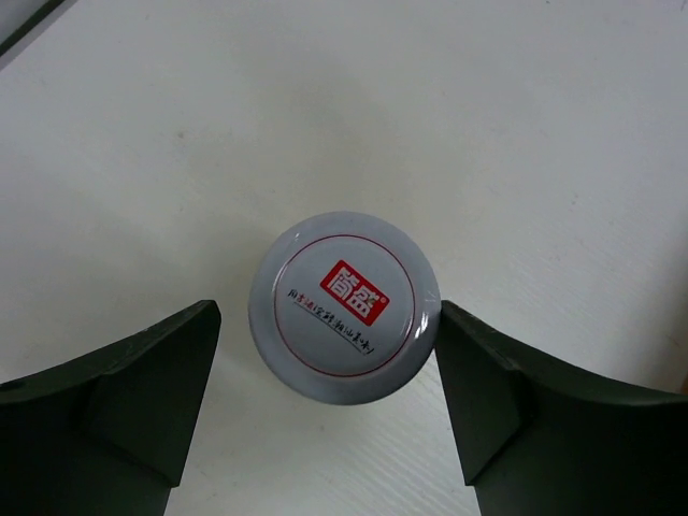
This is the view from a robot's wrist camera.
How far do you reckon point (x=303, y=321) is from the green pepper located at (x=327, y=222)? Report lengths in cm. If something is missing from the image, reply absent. absent
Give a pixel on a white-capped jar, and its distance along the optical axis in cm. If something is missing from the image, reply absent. (x=344, y=306), 13.2 centimetres
